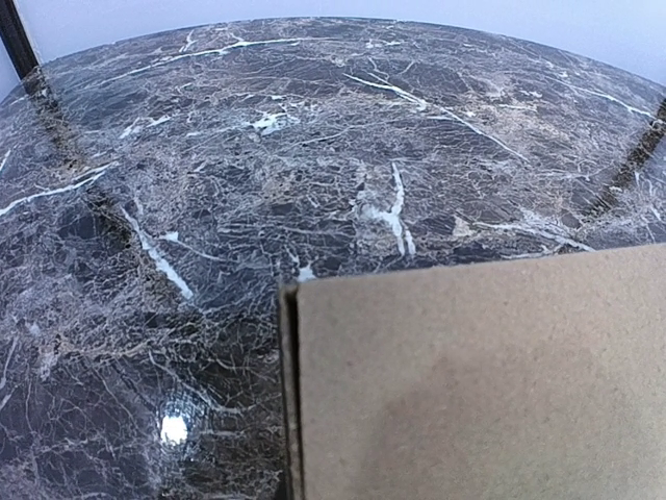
Looking at this photo, what's the depth of the surface at 161,276?
Options: 0.172 metres | 0.263 metres
Answer: 0.172 metres
Compare the depth of the surface at 451,193 and the surface at 399,116; which is closer to the camera?
Options: the surface at 399,116 | the surface at 451,193
Answer: the surface at 451,193
In this picture, how far from the camera is the surface at 381,243?
Options: 0.086 metres | 0.184 metres
Answer: 0.184 metres
Which one is farther, camera-wise: the surface at 42,131 or the surface at 152,203?
Options: the surface at 152,203 | the surface at 42,131
Answer: the surface at 42,131
What is the depth value of the surface at 475,149?
Options: 1.125 metres | 0.392 metres | 0.232 metres | 0.664 metres
Answer: 0.232 metres
If you stretched a string from the surface at 451,193 straight to the surface at 42,131, how long would it be?
Options: 0.365 metres | 0.179 metres
Answer: 0.365 metres
Estimate how far the surface at 152,203 lies from the surface at 475,149 in the physical scene.
Options: 0.839 metres | 1.642 metres | 0.429 metres | 0.219 metres
Answer: 0.219 metres
